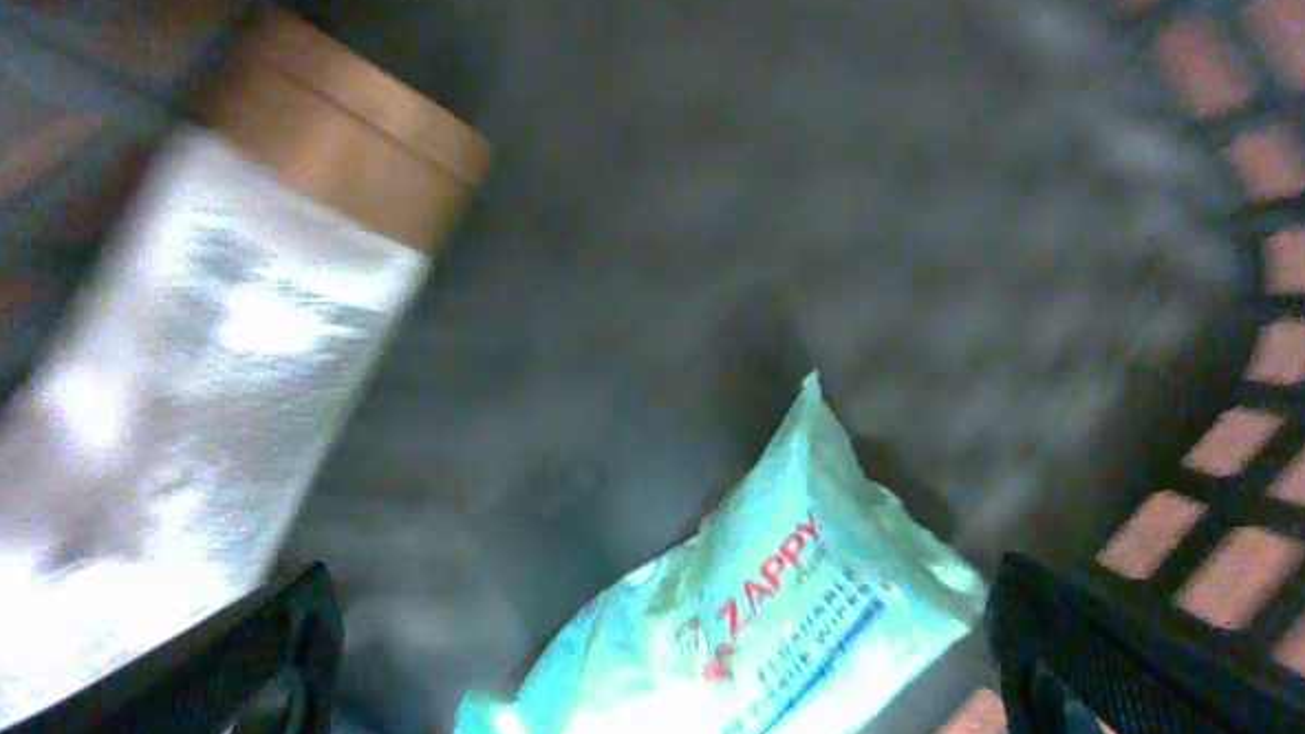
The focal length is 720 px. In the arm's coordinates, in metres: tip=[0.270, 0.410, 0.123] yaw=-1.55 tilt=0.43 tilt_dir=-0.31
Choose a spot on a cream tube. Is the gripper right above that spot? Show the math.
Cream tube: pixel (144, 466)
Going straight down, the gripper lands at: (612, 459)
Gap right in the picture ≈ -0.090 m
Gap up in the picture ≈ 0.010 m
Picture right, in the arm's axes = (cos(yaw), sin(yaw)) = (cos(-1.55), sin(-1.55)) = (0.021, -1.000)
Picture up, in the arm's axes = (-sin(yaw), cos(yaw)) = (1.000, 0.021)
Move = gap right * picture right + gap up * picture up = -0.090 * (0.021, -1.000) + 0.010 * (1.000, 0.021) = (0.008, 0.090) m
Goal = tip + move = (0.270, 0.410) + (0.008, 0.090) = (0.278, 0.500) m
Length of the move = sqrt(0.008^2 + 0.090^2) = 0.090 m
Lined up (within 0.02 m)? 0.090 >= 0.02, so no
